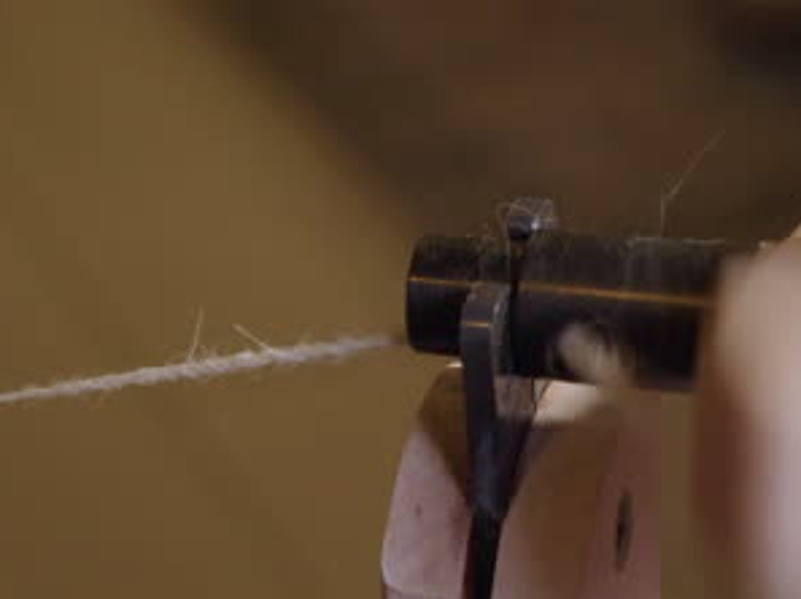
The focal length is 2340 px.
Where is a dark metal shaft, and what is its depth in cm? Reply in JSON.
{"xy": [575, 292], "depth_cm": 37.7}
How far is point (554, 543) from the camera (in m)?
0.39
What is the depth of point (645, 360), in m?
0.38
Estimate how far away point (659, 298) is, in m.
0.37
